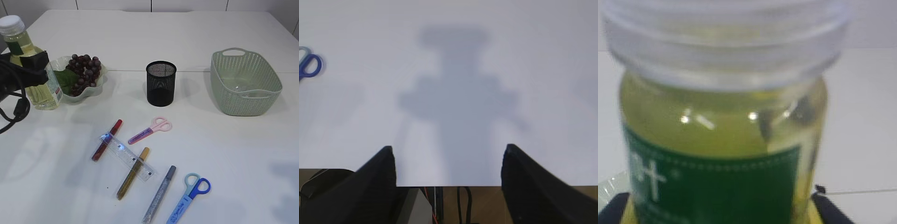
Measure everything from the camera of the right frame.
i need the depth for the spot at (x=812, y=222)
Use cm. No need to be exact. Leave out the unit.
10
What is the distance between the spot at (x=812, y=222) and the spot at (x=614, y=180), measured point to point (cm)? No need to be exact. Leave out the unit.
32
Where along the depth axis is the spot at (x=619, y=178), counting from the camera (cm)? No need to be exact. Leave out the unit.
39
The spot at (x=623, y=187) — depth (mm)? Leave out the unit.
383
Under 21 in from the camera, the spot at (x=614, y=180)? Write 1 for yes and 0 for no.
1
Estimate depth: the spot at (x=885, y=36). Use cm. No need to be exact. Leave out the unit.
106
